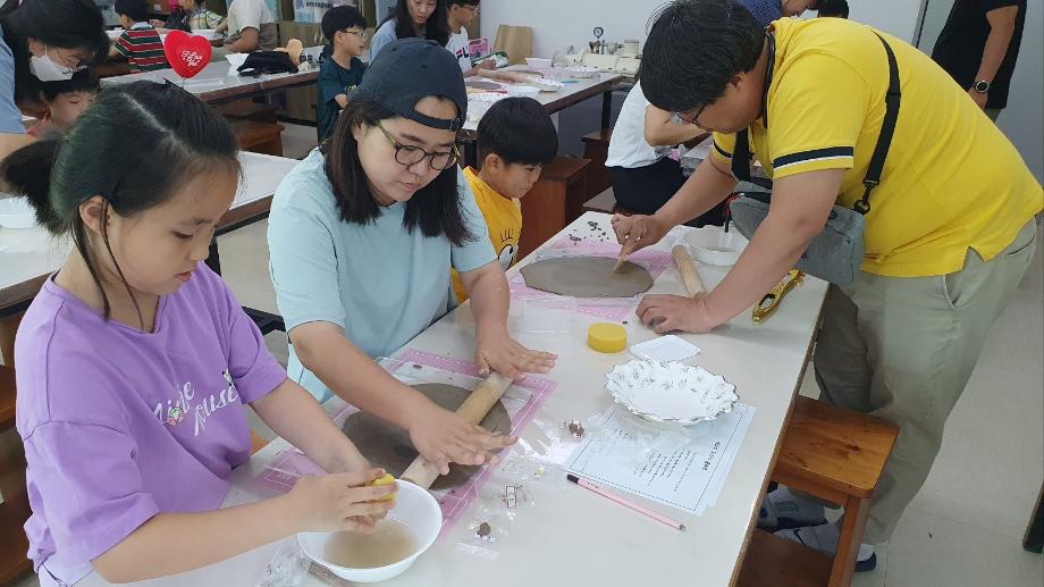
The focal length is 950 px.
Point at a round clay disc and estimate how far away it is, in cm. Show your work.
Pixel: (398, 441)
Edge pixels: (355, 444), (510, 420)
Size in pixels = √((510 − 355)² + (444 − 420)²) = 157 px
True size ≈ 23.5 cm
Distance from the camera = focal length × true size / size in pixels = 950 × 23.5 / 157 = 142.2 cm
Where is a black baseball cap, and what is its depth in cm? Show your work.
Pixel: (415, 81)
Edge pixels: (370, 65), (466, 98)
Size in pixels = √((466 − 370)² + (98 − 65)²) = 102 px
True size ≈ 16.5 cm
Distance from the camera = focal length × true size / size in pixels = 950 × 16.5 / 102 = 153.7 cm
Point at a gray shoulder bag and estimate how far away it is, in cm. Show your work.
Pixel: (841, 221)
Edge pixels: (800, 269), (875, 33)
Size in pixels = √((875 − 800)² + (269 − 33)²) = 248 px
True size ≈ 46.7 cm
Distance from the camera = focal length × true size / size in pixels = 950 × 46.7 / 248 = 178.9 cm
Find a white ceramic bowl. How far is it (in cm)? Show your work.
Pixel: (403, 512)
Edge pixels: (321, 564), (440, 510)
Size in pixels = √((440 − 321)² + (564 − 510)²) = 131 px
True size ≈ 17.1 cm
Distance from the camera = focal length × true size / size in pixels = 950 × 17.1 / 131 = 124.0 cm
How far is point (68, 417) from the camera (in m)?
1.09
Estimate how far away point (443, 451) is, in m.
1.34
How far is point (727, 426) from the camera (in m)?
1.49
